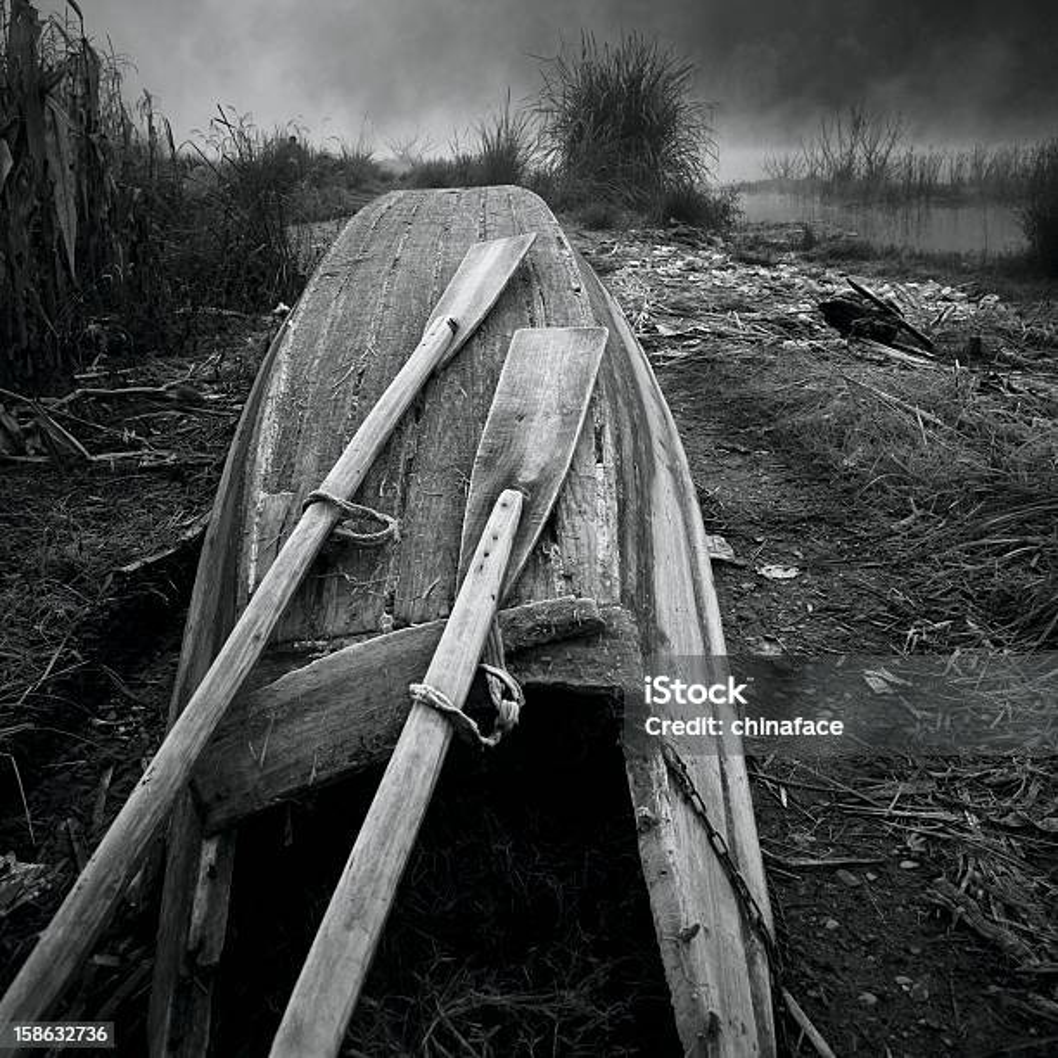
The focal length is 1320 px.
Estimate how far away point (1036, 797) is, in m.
2.495
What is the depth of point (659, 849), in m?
1.938
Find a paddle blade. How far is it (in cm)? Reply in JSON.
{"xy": [533, 431], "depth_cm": 246.9}
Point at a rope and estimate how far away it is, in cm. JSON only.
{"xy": [469, 721], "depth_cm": 192.8}
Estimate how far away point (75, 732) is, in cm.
267.9
